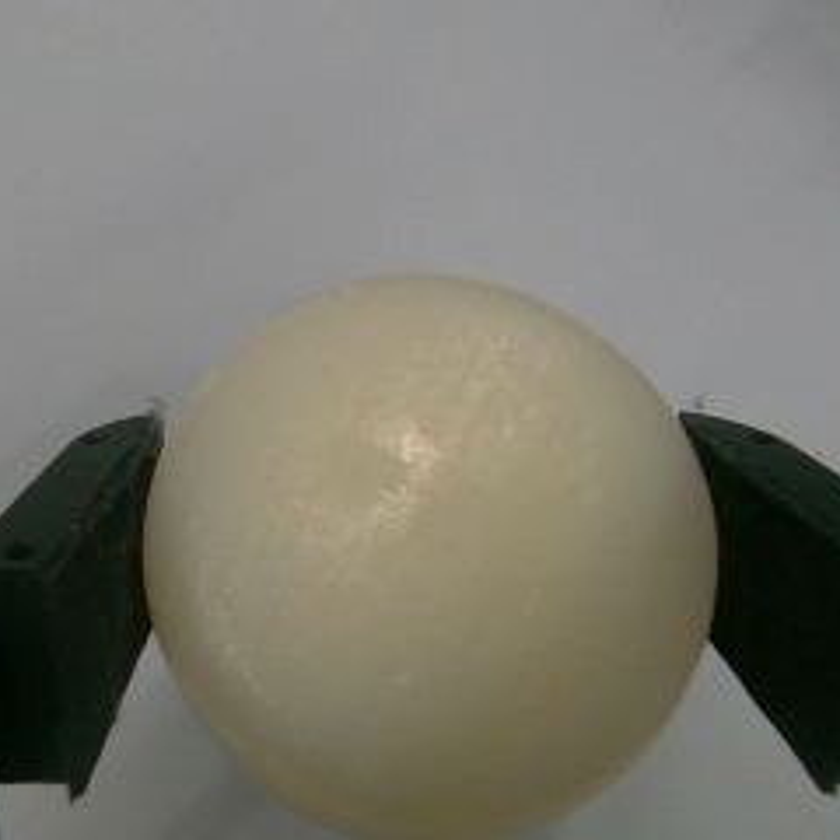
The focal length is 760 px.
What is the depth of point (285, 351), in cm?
8.3
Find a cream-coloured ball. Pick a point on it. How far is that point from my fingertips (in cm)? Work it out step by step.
Where the fingertips would meet: at (401, 470), depth ≈ 11.4 cm
Cream-coloured ball: at (432, 537), depth ≈ 7.2 cm
Ahead = object depth - fingertip depth = 7.2 - 11.4 = -4.2 cm
Right of the fingertips ≈ 0.0 cm
Down from the fingertips ≈ 0.4 cm
Total distance = √(ahead² + right² + down²) = √((-4.2)² + 0.0² + 0.4²) = 4.2 cm
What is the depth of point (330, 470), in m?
0.075
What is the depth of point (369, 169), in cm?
19.8
